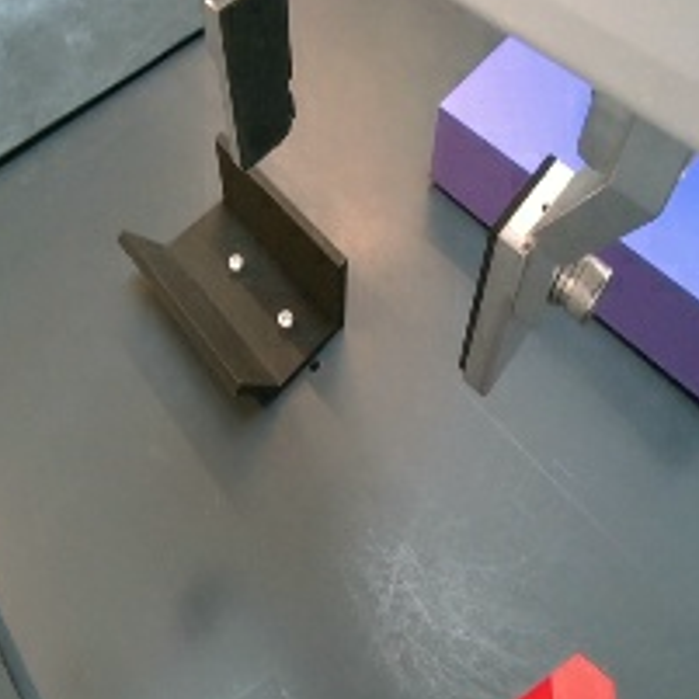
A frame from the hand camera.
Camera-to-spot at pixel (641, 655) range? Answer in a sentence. The spot at pixel (641, 655) has a depth from the camera of 27.6cm.
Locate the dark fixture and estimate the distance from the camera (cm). (238, 293), 35.9cm
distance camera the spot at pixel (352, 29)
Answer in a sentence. The picture puts the spot at pixel (352, 29) at a depth of 49.9cm.
